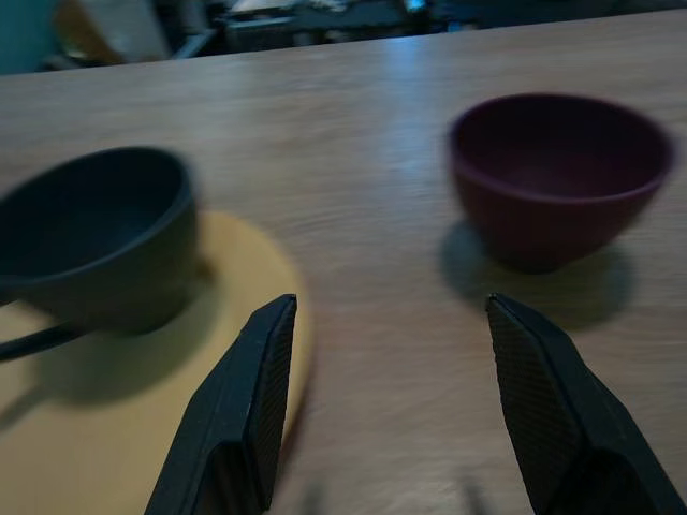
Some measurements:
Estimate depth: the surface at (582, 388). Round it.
7 centimetres.
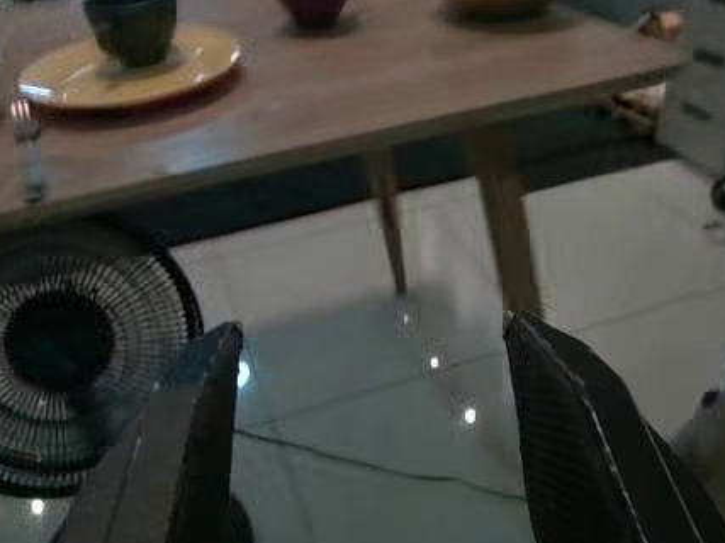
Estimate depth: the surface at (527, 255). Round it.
81 centimetres.
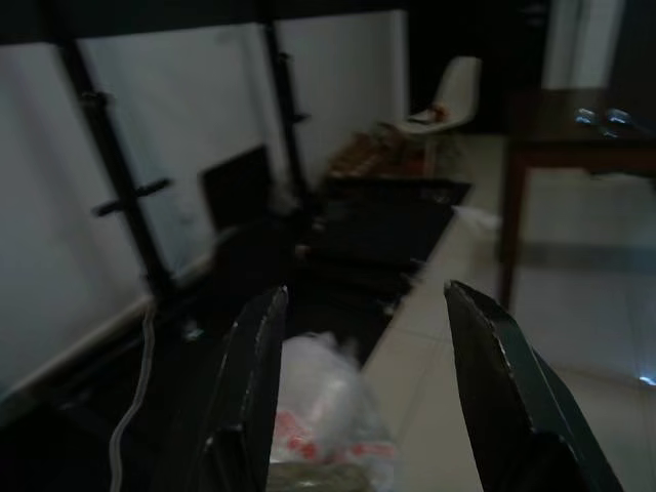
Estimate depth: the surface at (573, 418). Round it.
7 centimetres.
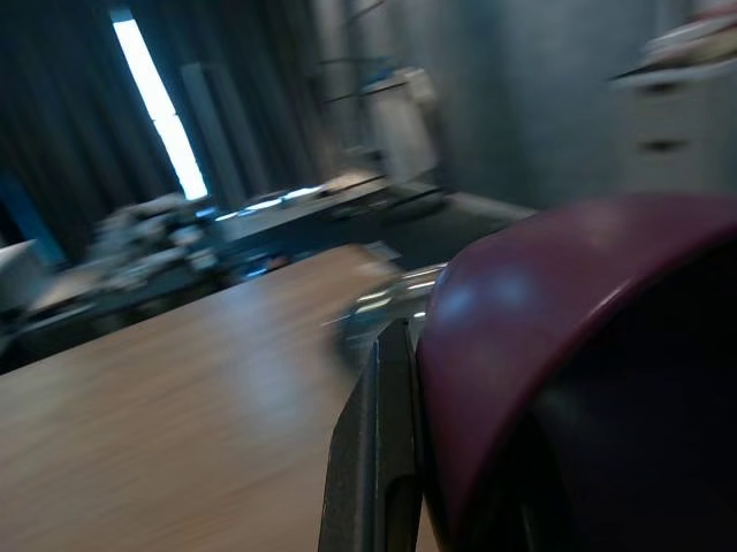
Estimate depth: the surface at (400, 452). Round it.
6 centimetres.
